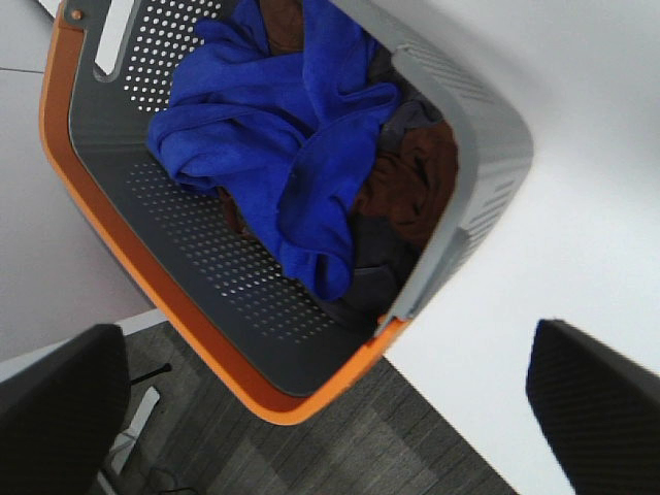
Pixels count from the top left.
Please report the left/right offset of the royal-blue towel located at [289, 134] from the gripper.
=> left: 3.0 cm
is it lined up with the brown cloth located at [413, 180] within 4 cm or not
(Y/N)
=> N
Please estimate the fingertips' distance from the grey perforated basket located at [196, 268].
=> approximately 35.6 cm
